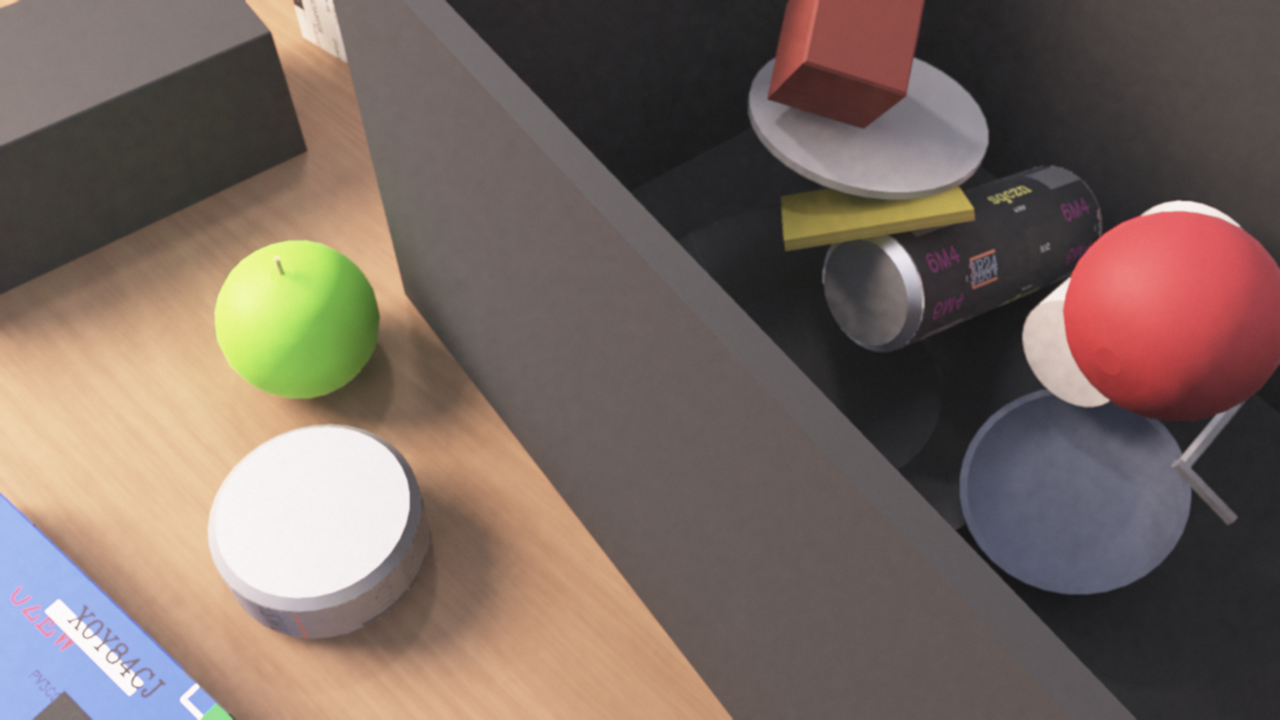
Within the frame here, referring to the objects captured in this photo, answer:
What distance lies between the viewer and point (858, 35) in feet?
1.577

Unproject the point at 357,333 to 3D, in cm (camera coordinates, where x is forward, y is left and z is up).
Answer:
(53.6, 12.3, 1.2)

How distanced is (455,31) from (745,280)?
0.805 feet

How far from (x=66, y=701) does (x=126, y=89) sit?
0.914 ft

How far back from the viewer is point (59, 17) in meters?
0.598

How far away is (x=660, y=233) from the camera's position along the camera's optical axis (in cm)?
33.7

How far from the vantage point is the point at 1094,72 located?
55.5cm

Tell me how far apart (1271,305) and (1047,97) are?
218mm

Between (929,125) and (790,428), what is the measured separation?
26.8 cm

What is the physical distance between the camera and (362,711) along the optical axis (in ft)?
1.587

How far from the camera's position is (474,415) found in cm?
56.3

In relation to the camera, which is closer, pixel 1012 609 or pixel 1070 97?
pixel 1012 609

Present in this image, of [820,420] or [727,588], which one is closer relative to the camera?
[820,420]

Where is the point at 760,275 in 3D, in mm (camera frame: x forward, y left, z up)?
(597, -58, 41)

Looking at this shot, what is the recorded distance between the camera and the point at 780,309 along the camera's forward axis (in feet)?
1.936

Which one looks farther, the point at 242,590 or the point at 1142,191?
the point at 1142,191

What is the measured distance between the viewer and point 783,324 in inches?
23.03
